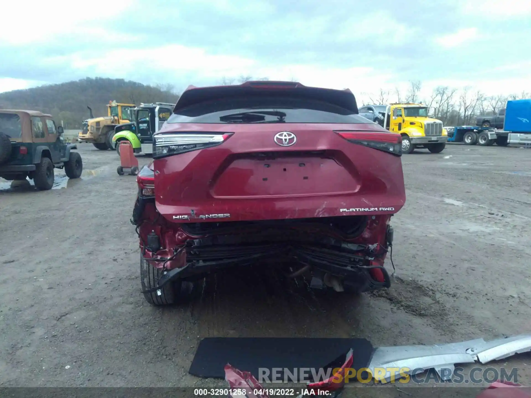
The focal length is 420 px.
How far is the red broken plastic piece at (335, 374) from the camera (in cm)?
253.7
